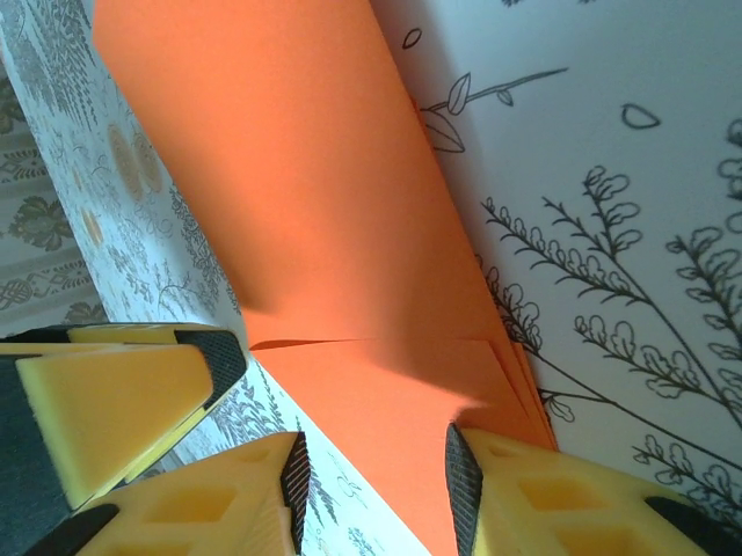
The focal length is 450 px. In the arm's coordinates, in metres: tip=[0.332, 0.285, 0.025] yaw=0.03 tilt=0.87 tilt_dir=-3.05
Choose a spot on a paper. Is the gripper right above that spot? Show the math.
Paper: pixel (313, 231)
Spot straight below the gripper: (424, 418)
Gap right in the image ≈ -0.033 m
Gap up in the image ≈ 0.036 m
Image right, in the arm's axes = (cos(yaw), sin(yaw)) = (cos(0.03), sin(0.03)) = (1.000, 0.030)
Image up, in the arm's axes = (-sin(yaw), cos(yaw)) = (-0.030, 1.000)
Move = gap right × image right + gap up × image up = -0.033 × (1.000, 0.030) + 0.036 × (-0.030, 1.000) = (-0.034, 0.035) m
New position = tip + move = (0.332, 0.285) + (-0.034, 0.035) = (0.298, 0.320) m
Length of the move = √((-0.034)² + 0.035²) = 0.049 m
Lined up (within 0.02 m)? 0.049 ≥ 0.02, so no
